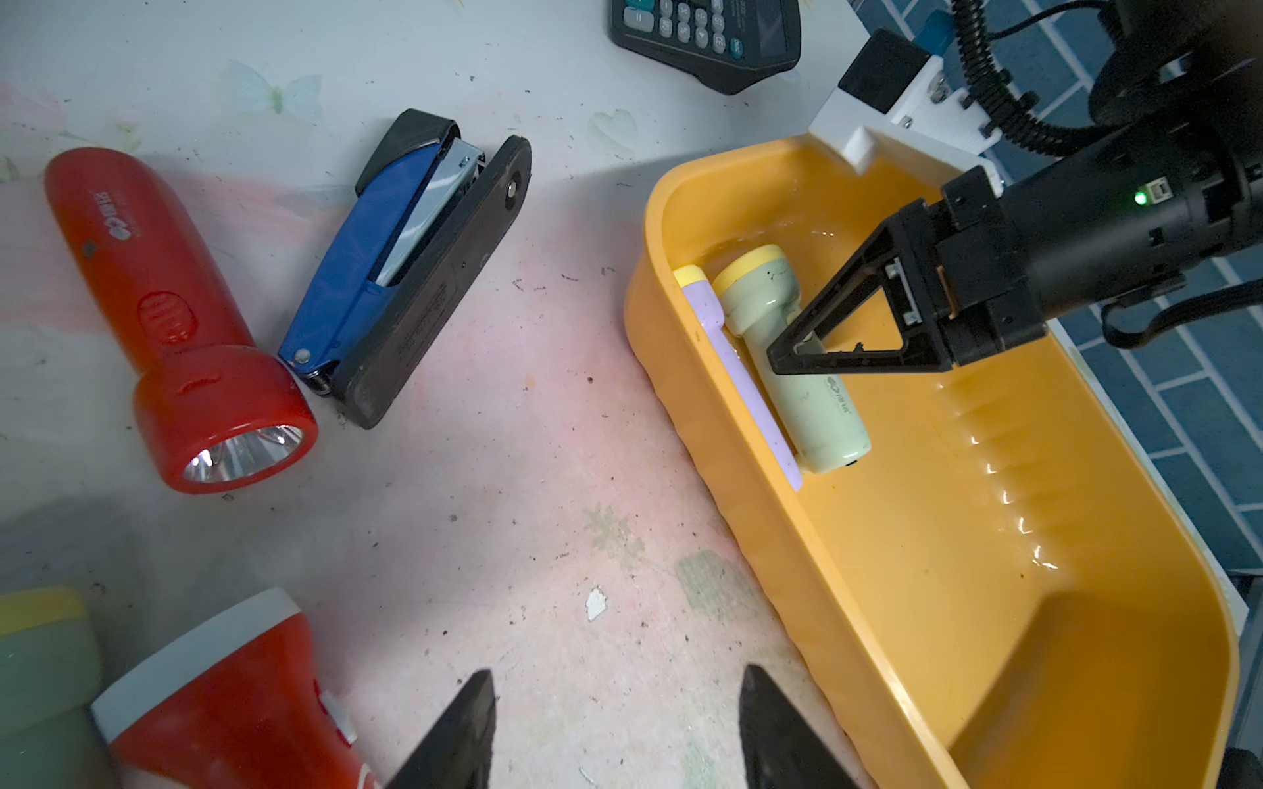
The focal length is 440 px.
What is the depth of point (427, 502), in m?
0.194
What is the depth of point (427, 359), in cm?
21.3
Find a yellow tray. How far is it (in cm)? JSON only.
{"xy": [984, 573], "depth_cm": 29.0}
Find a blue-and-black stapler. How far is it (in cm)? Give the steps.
Position in the image: (436, 209)
Edges: (310, 386), (471, 145)
Size in pixels = sqrt((471 - 310)^2 + (386 - 145)^2) = 290 px
Actual size ≈ 13.6 cm
Distance = focal length * actual size / size in pixels = 440 * 13.6 / 290 = 20.6 cm
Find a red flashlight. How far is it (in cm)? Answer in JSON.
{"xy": [225, 420], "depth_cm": 14.2}
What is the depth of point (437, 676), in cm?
17.6
